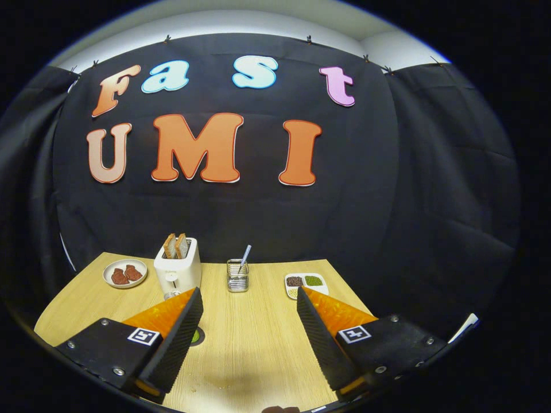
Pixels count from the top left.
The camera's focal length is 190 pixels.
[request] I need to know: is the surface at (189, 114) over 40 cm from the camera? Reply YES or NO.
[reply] YES.
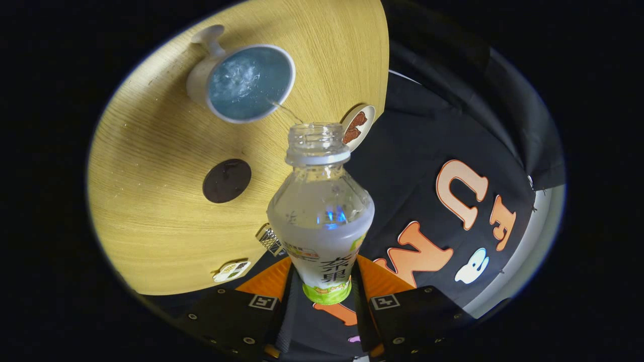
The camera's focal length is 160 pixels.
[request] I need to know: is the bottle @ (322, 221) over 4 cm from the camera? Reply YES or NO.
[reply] YES.
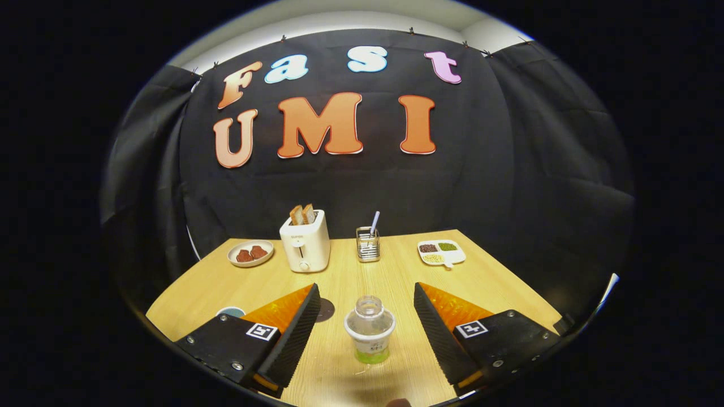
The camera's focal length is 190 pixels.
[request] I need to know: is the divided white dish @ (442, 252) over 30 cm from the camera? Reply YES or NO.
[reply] YES.
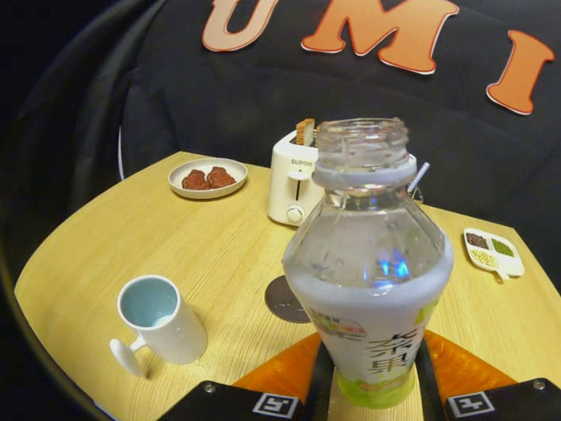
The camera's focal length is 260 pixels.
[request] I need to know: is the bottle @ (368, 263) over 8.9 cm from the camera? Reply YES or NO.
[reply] NO.
